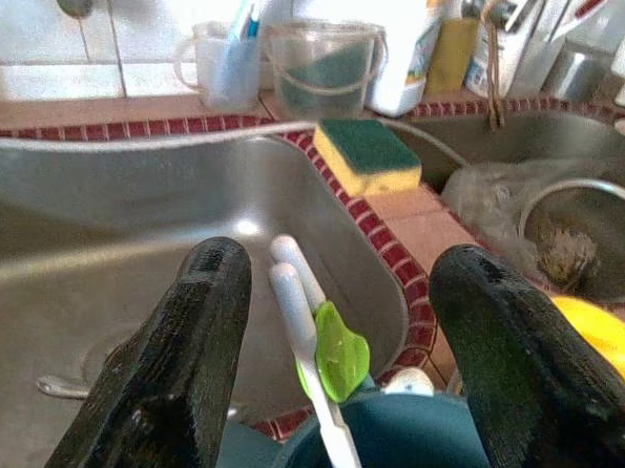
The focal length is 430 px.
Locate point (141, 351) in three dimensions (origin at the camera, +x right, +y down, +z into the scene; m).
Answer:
(-0.026, 0.018, 0.063)

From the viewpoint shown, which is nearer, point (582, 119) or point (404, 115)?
point (404, 115)

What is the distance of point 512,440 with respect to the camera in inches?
2.74

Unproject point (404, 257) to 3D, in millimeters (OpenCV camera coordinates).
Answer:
(70, 18, 320)

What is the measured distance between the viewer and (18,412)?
1.170 ft

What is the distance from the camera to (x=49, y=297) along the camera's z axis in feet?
1.462

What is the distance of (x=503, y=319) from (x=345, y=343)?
0.186ft

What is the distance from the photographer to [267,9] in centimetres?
47.3

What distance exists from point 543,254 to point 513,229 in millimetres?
76

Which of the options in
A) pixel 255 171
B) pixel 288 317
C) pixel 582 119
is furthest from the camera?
pixel 582 119

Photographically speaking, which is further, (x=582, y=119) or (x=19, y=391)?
(x=582, y=119)

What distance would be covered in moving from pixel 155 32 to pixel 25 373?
361mm

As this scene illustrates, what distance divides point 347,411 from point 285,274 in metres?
0.048

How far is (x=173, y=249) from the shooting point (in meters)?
0.505

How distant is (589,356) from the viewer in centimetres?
6.4

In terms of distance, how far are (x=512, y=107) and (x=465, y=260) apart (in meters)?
0.606

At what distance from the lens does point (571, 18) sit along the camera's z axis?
23.27 inches

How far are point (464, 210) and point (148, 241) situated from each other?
38.3 cm

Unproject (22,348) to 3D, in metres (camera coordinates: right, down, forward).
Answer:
(-0.278, 0.111, 0.403)

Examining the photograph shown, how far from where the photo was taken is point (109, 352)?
16.16 inches

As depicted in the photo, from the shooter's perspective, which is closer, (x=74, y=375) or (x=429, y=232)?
(x=429, y=232)

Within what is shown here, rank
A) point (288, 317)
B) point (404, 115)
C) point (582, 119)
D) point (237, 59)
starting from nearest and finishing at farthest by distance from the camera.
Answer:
point (288, 317) → point (237, 59) → point (404, 115) → point (582, 119)

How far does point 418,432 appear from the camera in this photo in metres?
0.131
